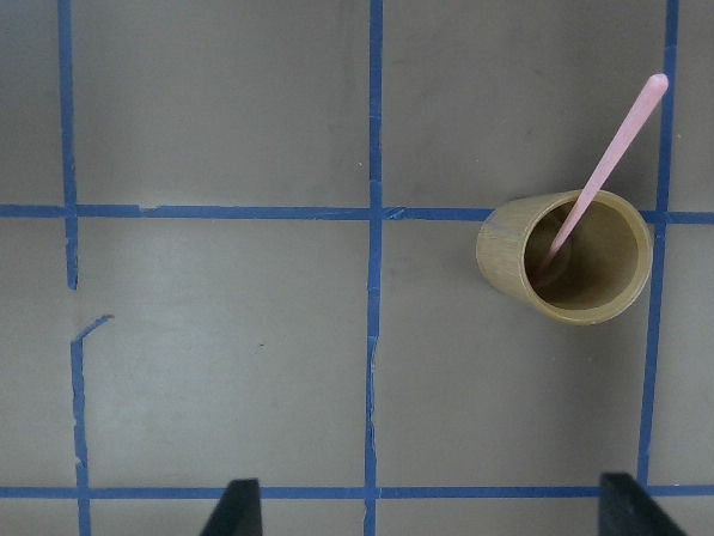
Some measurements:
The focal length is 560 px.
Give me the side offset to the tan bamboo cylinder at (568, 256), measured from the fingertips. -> right 5.3 in
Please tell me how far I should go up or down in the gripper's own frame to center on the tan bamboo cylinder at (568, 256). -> up 2.0 in
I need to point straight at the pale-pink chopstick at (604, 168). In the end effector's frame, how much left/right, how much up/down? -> right 4.1 in and up 4.2 in
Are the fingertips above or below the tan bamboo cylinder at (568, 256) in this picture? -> below
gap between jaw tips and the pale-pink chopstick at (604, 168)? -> 8.4 in
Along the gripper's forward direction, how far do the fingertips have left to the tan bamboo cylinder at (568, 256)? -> 11.6 in
